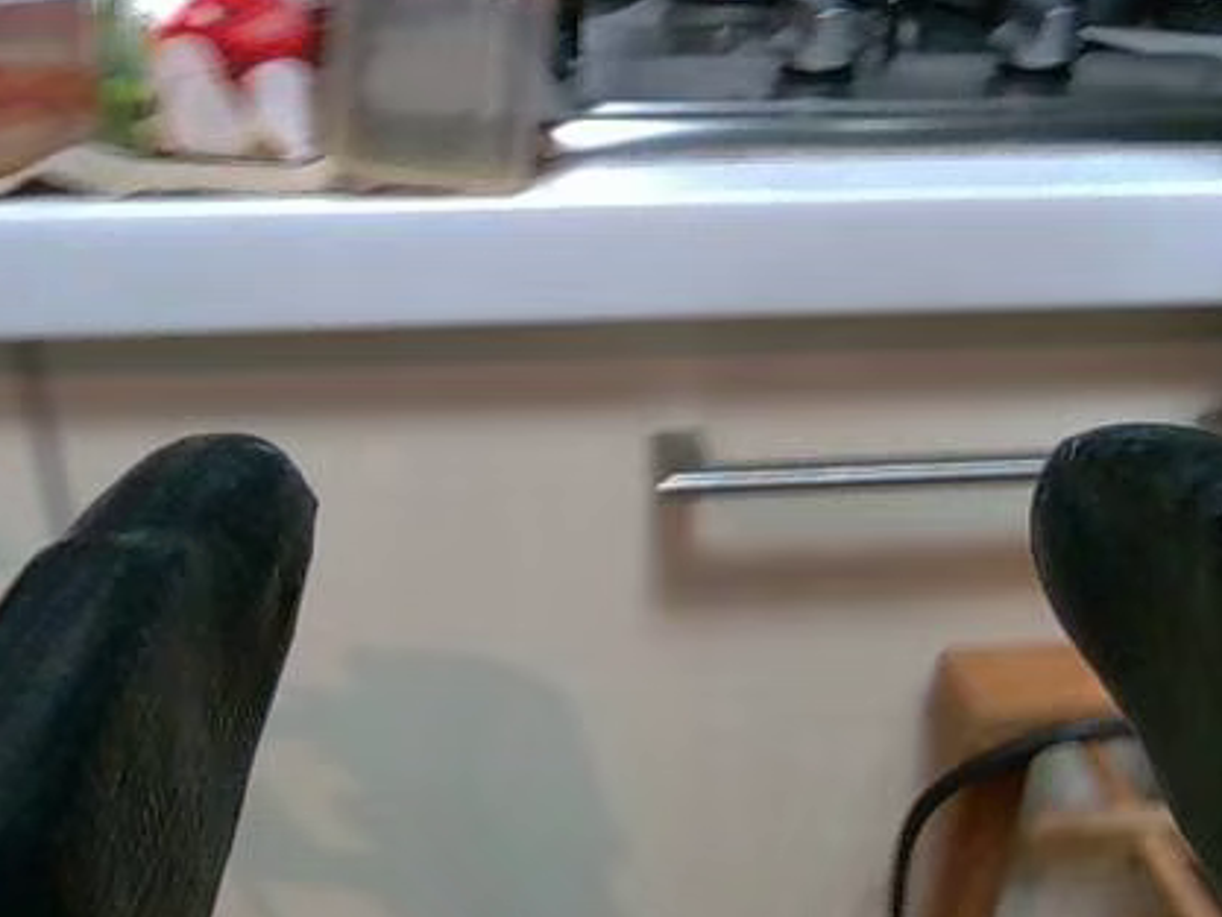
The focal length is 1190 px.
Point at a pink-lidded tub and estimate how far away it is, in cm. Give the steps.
Pixel: (429, 42)
Endpoints: (317, 48), (555, 48)
Size in pixels = 555 − 317 = 238 px
Real size ≈ 6.3 cm
Distance = focal length × real size ÷ size in pixels = 1190 × 6.3 ÷ 238 = 31.5 cm
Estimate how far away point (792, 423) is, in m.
0.36
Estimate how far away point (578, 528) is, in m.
0.38
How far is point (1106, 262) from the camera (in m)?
0.34
